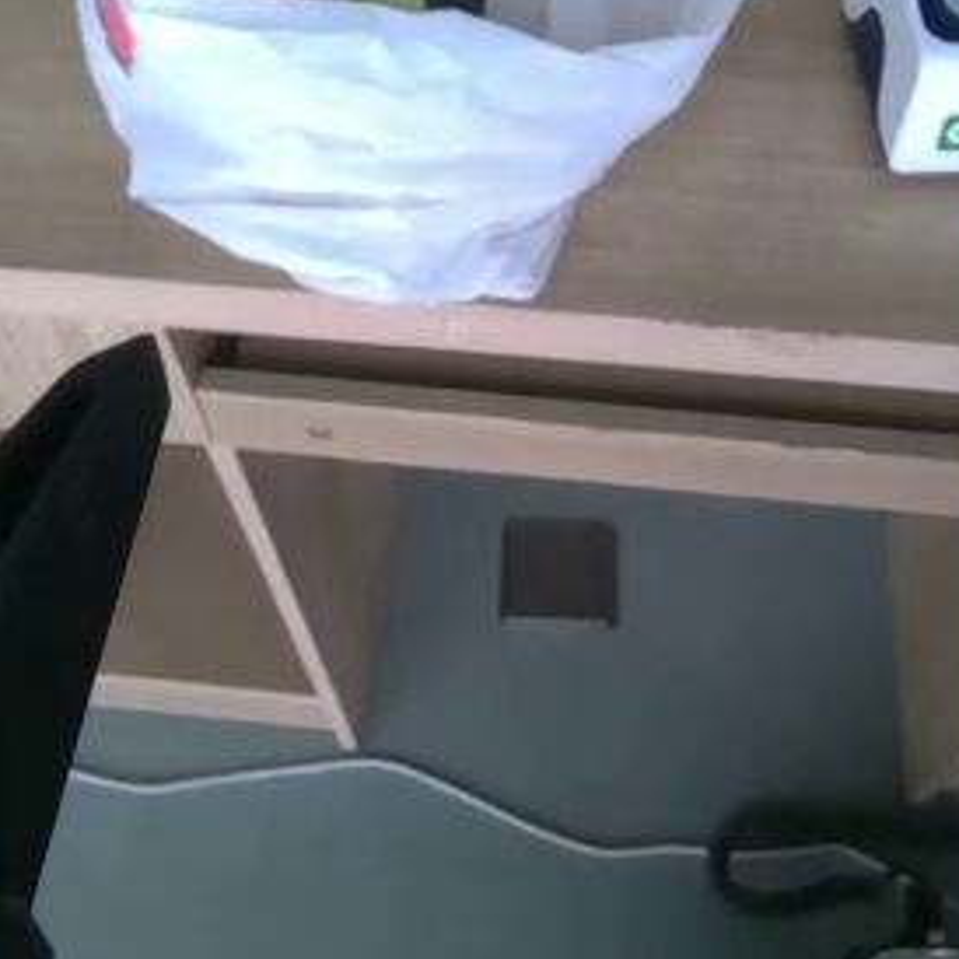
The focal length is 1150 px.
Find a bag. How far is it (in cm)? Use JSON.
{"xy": [372, 138], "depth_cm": 37.3}
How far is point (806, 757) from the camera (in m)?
1.04
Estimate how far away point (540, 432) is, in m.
0.51
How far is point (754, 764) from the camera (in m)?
1.03
